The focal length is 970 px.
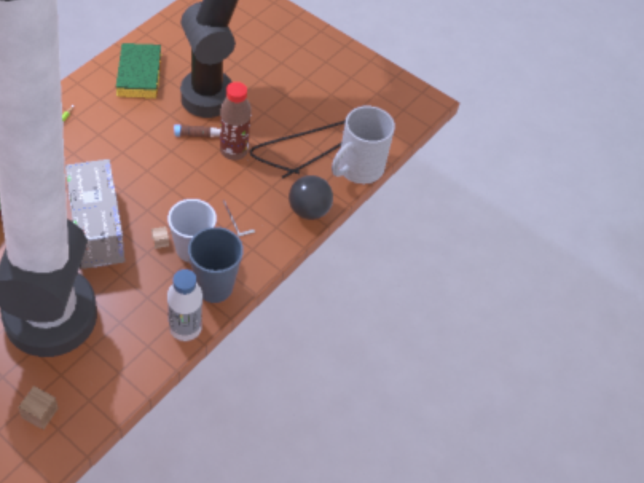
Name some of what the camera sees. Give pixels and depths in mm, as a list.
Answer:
- block (39, 407): 1208 mm
- ball (311, 196): 1412 mm

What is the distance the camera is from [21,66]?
2.854 ft

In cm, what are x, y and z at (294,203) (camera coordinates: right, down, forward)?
(-4.1, -5.6, 142.5)

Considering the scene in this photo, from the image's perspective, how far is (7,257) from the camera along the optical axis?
3.865ft

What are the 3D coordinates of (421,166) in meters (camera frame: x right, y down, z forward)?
(0.279, -0.211, 2.759)

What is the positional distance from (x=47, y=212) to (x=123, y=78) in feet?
1.772

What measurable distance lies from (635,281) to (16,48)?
81.99 inches

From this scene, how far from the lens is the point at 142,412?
1268mm

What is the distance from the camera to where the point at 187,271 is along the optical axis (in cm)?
124.5

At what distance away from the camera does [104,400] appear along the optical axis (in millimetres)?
1259

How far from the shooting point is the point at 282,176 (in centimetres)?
149.9

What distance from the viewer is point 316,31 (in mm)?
1702

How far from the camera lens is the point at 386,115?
147.1 cm
